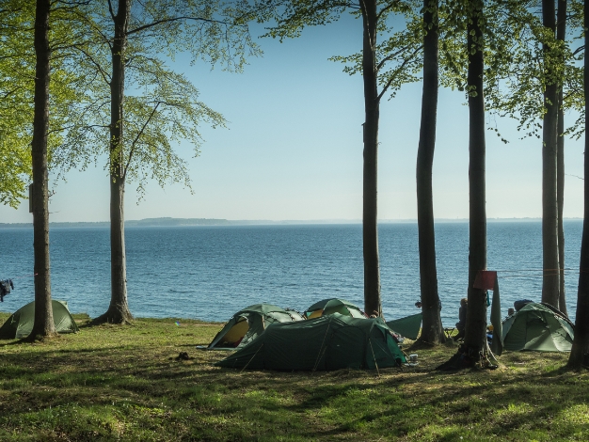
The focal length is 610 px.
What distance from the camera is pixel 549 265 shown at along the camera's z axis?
17.0m

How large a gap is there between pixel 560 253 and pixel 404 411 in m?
13.3

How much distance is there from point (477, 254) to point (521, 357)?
3.61 meters

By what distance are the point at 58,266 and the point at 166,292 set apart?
1255 inches

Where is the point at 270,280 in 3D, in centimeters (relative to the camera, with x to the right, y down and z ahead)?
(-223, 555, 5622)

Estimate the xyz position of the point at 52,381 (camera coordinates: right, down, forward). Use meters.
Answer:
(-3.75, 2.49, 9.38)

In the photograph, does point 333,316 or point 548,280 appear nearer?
point 333,316

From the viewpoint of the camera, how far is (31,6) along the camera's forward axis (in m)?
18.2

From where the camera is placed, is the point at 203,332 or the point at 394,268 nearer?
the point at 203,332

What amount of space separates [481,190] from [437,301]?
4495mm

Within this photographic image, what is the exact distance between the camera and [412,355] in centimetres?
1298

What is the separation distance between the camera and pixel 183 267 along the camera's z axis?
7106 centimetres

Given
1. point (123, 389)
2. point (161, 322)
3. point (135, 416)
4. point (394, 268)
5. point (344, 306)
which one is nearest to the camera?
point (135, 416)

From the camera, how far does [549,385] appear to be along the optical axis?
973 centimetres

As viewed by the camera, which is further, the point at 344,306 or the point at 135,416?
the point at 344,306

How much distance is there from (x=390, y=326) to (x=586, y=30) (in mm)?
9942

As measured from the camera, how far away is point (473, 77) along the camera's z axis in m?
11.3

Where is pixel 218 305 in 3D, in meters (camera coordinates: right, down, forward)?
(-5.07, 5.64, 40.53)

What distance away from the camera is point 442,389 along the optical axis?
970 centimetres

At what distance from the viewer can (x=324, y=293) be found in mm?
46562

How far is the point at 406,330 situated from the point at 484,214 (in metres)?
7.36

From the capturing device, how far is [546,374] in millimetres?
10742

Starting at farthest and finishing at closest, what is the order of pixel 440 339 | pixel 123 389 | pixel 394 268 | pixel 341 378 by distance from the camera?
pixel 394 268
pixel 440 339
pixel 341 378
pixel 123 389
